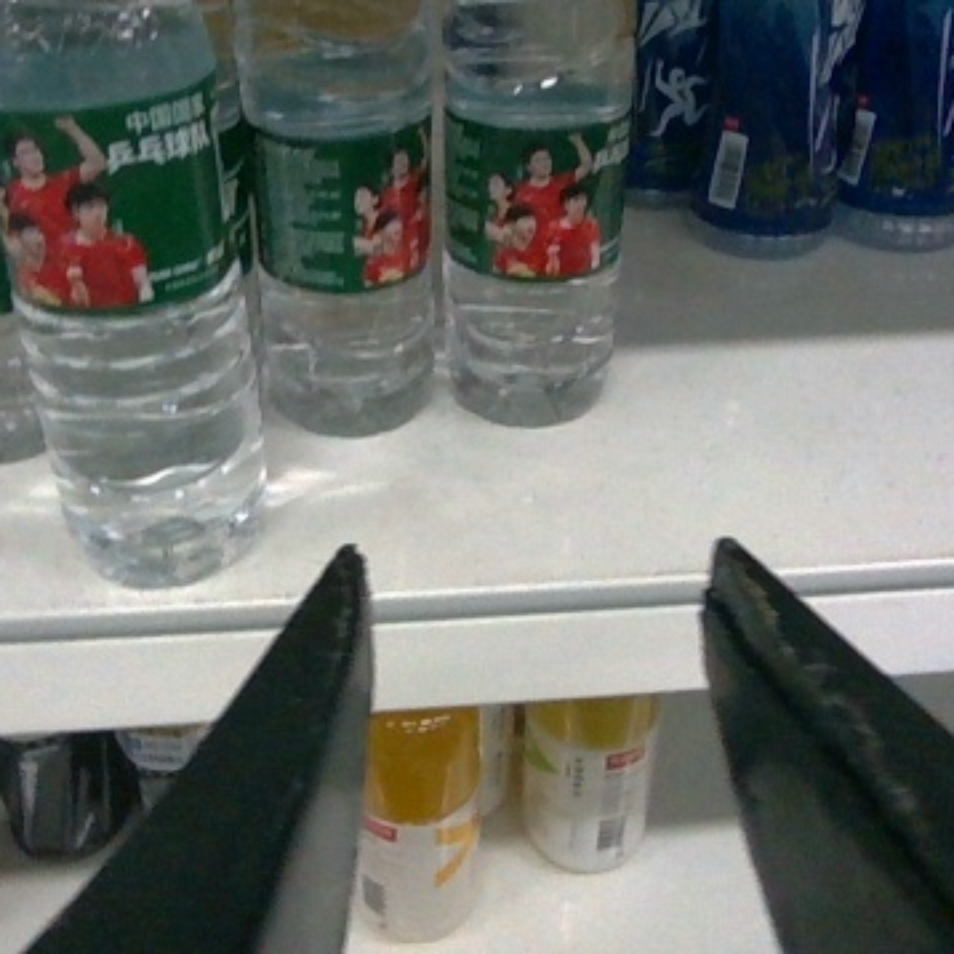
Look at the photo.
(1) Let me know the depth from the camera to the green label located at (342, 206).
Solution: Roughly 33.6 cm.
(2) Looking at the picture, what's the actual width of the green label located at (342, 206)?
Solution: Maybe 5.5 cm.
